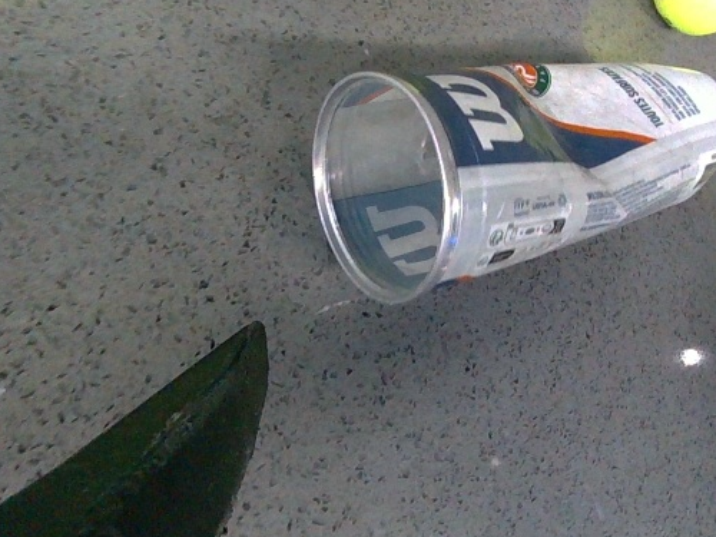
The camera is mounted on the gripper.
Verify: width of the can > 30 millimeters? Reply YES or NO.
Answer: YES
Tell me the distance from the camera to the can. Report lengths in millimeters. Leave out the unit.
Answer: 161
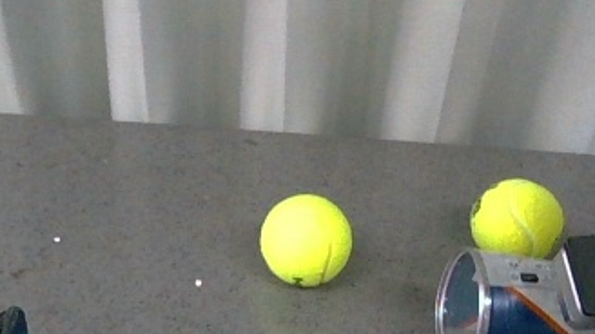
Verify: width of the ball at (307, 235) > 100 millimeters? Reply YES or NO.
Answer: NO
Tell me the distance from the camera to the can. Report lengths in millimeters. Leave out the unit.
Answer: 396
